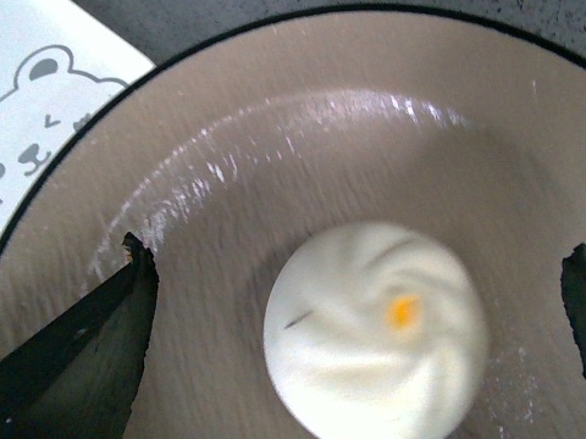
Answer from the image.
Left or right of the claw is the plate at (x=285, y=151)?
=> left
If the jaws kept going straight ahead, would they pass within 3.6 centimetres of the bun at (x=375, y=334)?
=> yes
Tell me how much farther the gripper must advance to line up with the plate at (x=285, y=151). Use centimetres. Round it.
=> around 8 centimetres
